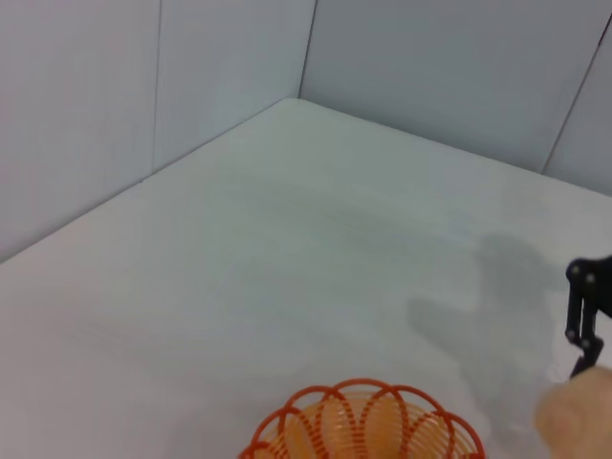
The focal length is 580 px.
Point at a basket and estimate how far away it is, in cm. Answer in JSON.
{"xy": [358, 418], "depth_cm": 35.0}
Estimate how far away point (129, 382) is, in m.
0.383
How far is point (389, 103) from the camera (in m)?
0.879
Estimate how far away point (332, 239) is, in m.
0.580
